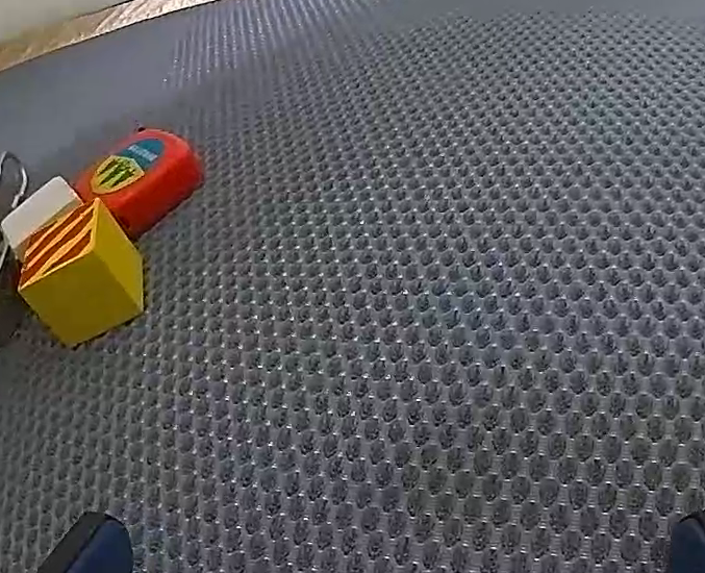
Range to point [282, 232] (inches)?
About 7.6 inches
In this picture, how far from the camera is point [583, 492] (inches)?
About 4.5 inches
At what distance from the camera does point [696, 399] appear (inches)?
About 4.7 inches
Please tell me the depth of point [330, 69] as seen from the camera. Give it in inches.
About 10.1 inches
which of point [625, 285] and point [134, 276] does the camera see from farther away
Point [134, 276]
